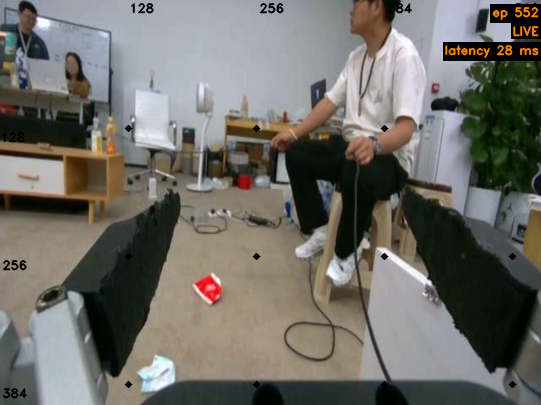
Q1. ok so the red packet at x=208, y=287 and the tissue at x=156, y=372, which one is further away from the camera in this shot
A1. red packet

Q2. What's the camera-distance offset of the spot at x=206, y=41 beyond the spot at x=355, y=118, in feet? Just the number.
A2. 11.2

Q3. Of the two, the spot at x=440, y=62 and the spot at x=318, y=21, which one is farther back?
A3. spot at x=318, y=21

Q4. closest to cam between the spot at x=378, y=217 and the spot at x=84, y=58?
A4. spot at x=378, y=217

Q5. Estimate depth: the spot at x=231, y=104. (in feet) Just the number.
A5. 16.7

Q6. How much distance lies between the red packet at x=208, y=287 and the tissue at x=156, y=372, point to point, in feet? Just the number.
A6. 1.5

